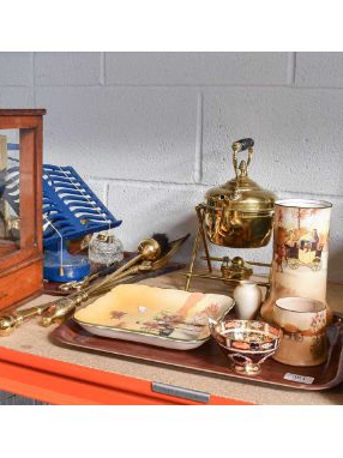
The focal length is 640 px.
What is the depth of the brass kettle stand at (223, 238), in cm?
124.7
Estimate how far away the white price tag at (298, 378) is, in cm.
81.5
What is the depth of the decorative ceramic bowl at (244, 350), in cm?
82.7
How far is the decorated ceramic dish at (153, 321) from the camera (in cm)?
101.3
